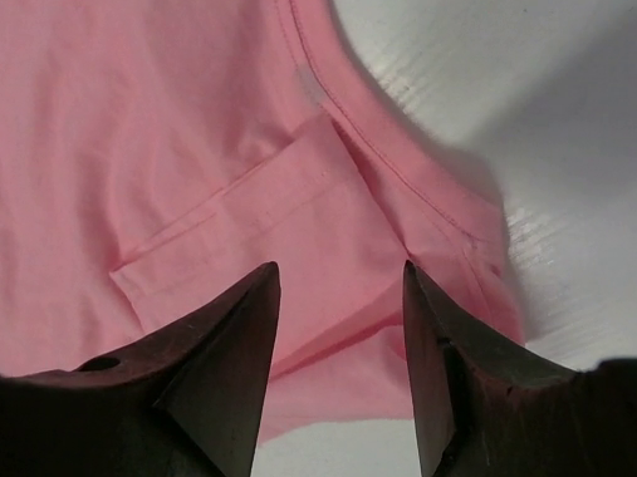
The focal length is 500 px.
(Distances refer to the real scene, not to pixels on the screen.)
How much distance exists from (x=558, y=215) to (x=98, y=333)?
0.282m

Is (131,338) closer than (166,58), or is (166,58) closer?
(166,58)

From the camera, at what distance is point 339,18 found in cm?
18.2

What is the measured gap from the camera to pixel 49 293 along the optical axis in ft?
1.090

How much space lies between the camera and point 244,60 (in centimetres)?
20.1

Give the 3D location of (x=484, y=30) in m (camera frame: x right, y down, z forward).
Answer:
(0.057, -0.071, 0.162)

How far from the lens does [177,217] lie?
25.8 centimetres

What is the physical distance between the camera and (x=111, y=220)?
0.278 meters

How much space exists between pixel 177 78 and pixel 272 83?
0.124 ft

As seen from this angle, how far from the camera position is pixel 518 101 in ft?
0.545

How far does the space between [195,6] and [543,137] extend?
140 mm

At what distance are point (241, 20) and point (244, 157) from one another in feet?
0.181

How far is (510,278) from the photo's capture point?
19.2cm

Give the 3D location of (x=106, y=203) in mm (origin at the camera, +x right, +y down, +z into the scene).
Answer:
(-114, -19, 275)

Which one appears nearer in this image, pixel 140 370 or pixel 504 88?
pixel 140 370

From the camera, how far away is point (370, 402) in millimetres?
233

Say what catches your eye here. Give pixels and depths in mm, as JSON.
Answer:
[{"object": "pink fabric", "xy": [133, 79], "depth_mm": 235}]
